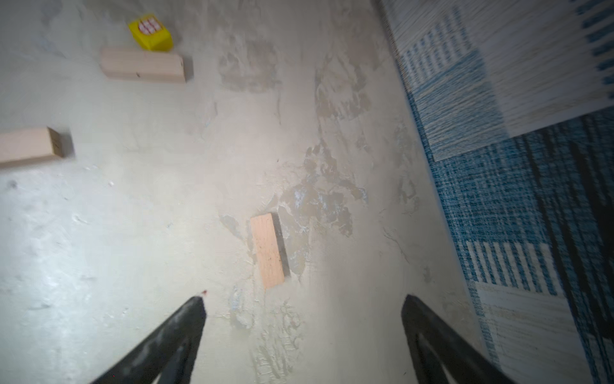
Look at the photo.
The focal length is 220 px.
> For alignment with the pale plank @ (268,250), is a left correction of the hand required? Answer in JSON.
{"result": true}
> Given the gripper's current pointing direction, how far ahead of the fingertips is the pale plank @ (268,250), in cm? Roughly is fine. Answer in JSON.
{"result_cm": 13}
